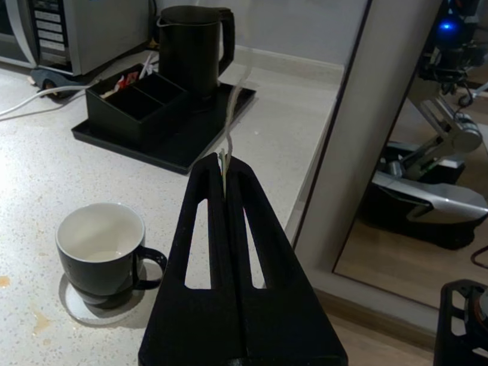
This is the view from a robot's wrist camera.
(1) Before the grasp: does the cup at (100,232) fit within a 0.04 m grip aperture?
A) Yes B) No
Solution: B)
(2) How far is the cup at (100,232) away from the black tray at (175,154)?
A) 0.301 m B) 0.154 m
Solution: A)
